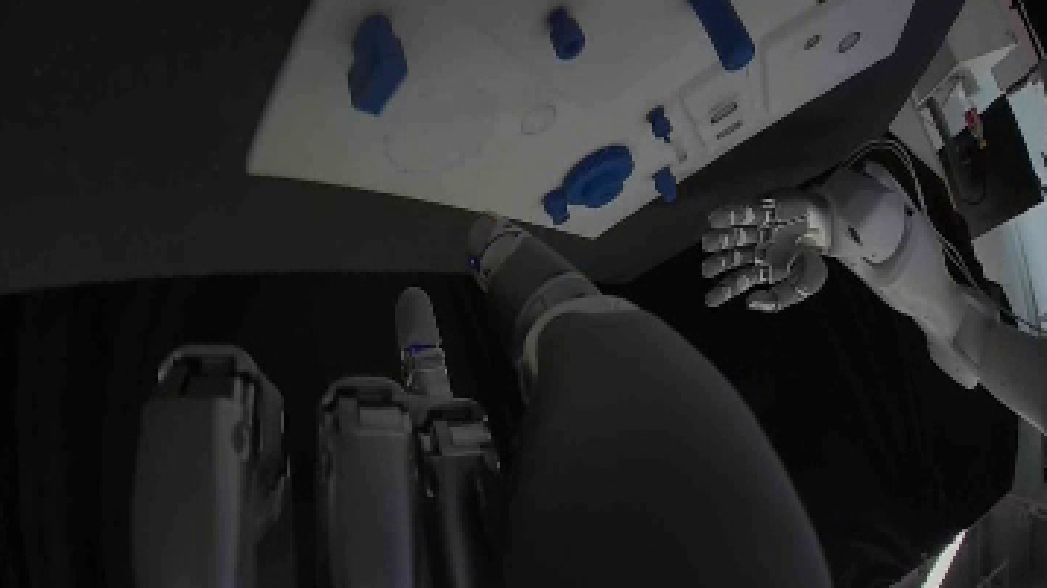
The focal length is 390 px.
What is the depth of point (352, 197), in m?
0.229
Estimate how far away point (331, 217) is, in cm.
23.7
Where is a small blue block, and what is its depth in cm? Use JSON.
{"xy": [378, 62], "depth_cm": 11.7}
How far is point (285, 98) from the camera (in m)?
0.138
